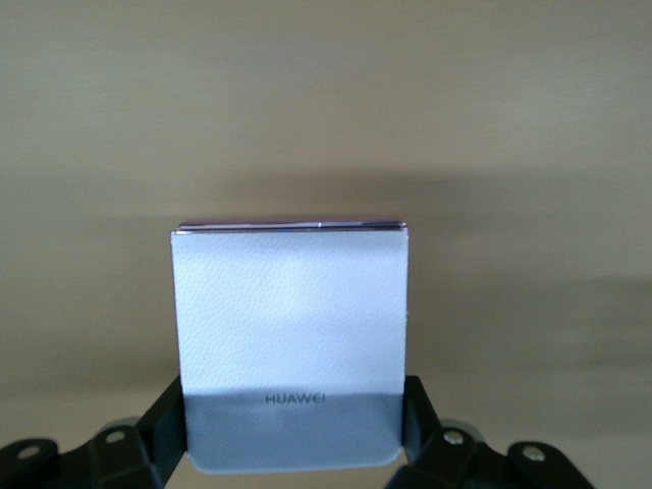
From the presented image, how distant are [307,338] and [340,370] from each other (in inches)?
0.61

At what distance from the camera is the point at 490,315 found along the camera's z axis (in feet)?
0.702

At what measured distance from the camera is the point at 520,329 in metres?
0.217

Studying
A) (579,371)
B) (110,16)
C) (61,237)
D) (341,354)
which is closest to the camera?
(341,354)

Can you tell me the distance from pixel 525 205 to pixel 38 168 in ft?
0.771

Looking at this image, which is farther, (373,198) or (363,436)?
(373,198)

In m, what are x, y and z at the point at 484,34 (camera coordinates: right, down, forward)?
(0.072, -0.097, 0.180)

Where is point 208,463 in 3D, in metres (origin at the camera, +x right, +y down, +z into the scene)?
(-0.040, 0.072, 0.130)

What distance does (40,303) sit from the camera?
194mm

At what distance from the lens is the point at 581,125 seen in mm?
193

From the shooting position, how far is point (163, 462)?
0.394 ft

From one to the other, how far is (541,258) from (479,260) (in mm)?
34

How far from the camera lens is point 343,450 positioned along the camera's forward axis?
0.131 m

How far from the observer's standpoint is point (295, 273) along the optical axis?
12.2cm

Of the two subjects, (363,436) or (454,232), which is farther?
(454,232)

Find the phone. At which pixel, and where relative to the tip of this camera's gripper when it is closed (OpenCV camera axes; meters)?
[293,347], offset (0.000, -0.027, -0.038)

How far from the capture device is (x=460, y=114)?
18.7 centimetres

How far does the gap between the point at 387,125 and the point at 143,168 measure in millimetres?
116
